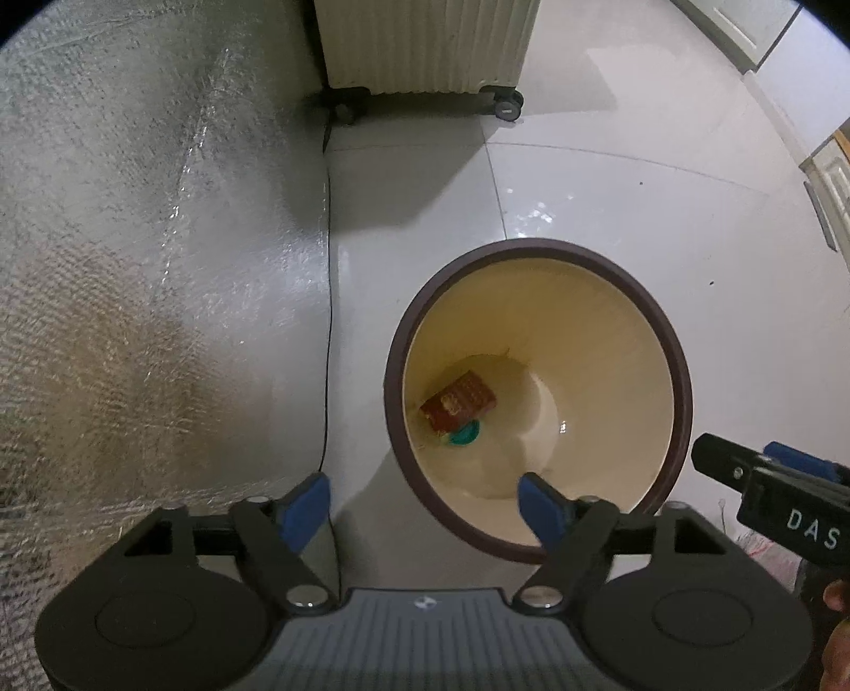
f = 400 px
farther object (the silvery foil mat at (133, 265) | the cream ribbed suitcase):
cream ribbed suitcase
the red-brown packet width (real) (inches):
2.2
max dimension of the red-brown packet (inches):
3.5
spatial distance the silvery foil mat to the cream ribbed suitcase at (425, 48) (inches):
23.9
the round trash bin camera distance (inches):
10.7
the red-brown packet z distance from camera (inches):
19.5
